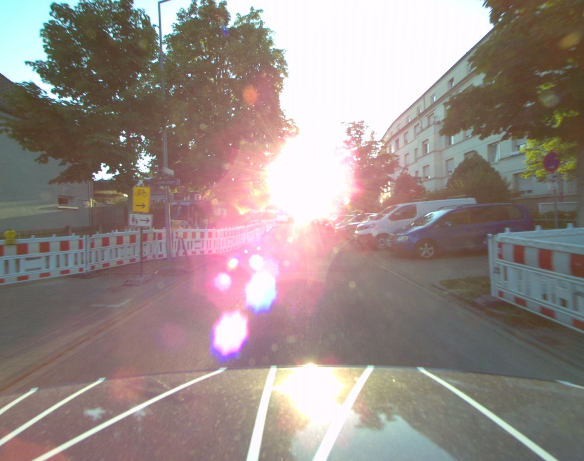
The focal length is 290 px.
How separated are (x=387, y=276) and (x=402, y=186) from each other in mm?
26215

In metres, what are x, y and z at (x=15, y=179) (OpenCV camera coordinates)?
(-11.83, -2.15, 11.41)

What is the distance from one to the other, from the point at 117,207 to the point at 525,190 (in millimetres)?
27145

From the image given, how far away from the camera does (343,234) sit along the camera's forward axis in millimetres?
17094

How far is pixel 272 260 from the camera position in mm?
10476

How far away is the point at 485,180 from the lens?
1865 centimetres

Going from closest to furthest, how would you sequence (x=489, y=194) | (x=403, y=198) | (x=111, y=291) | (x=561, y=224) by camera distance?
(x=111, y=291)
(x=561, y=224)
(x=489, y=194)
(x=403, y=198)

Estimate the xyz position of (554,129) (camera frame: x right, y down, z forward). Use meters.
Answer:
(5.25, -2.04, 6.07)

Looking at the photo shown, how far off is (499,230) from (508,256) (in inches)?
227

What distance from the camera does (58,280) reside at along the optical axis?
6644 millimetres

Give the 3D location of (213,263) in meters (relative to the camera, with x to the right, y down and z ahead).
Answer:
(-2.95, 1.23, 10.47)

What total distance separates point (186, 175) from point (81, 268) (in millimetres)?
13476

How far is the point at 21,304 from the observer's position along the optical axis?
17.9ft

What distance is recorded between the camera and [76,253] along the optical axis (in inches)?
273

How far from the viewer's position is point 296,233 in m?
23.6

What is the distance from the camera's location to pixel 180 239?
9.98 meters

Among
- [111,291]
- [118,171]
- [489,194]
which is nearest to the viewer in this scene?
[111,291]

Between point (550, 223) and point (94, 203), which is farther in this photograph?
point (94, 203)

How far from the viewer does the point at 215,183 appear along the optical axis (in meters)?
22.8

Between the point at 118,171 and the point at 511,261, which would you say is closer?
the point at 511,261

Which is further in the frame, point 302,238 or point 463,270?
point 302,238

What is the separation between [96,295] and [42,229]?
33.4 ft

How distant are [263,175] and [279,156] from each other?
10.1ft
